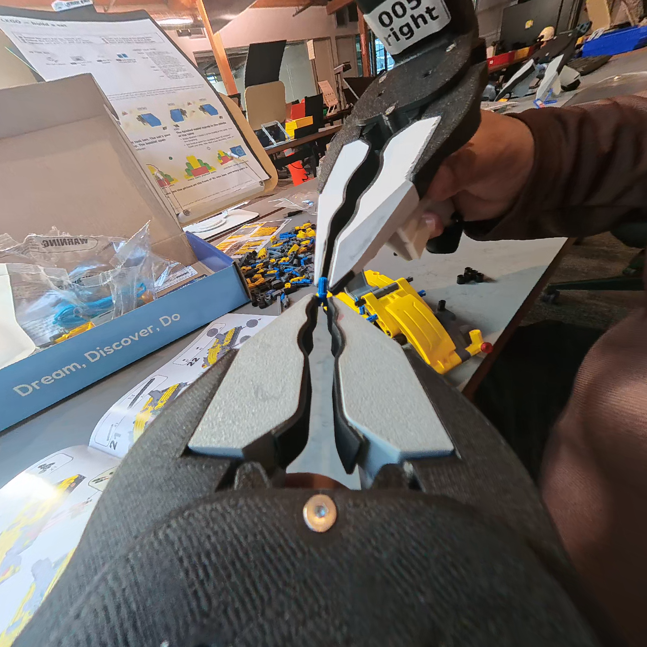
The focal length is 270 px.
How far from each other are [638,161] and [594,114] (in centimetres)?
4.4

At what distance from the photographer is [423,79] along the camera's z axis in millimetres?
151

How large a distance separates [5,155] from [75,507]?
54.4cm

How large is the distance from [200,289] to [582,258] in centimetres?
180.6

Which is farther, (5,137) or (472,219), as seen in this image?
(5,137)

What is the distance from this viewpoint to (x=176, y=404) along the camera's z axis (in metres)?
0.075

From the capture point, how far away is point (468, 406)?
0.246 ft

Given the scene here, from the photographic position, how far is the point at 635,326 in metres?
0.166

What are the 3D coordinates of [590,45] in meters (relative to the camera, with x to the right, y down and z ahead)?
(1.793, -1.867, 1.824)

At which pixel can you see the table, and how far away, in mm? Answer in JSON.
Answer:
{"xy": [504, 280], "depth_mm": 284}

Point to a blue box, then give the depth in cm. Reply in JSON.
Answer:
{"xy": [115, 343], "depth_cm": 28.1}

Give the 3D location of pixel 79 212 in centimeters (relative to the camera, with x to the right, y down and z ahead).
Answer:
(-38.7, -17.6, 43.1)

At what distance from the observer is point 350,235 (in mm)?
137

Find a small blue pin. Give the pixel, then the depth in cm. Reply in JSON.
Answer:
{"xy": [321, 284], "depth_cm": 14.2}

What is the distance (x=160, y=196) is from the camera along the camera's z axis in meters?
0.453

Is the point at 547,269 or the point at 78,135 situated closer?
the point at 547,269

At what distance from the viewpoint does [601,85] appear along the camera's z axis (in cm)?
55.9

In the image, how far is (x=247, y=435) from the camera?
67mm

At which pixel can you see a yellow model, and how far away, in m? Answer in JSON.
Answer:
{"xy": [409, 318], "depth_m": 0.194}

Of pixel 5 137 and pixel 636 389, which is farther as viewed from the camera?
pixel 5 137

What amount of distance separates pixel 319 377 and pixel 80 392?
25.6 centimetres
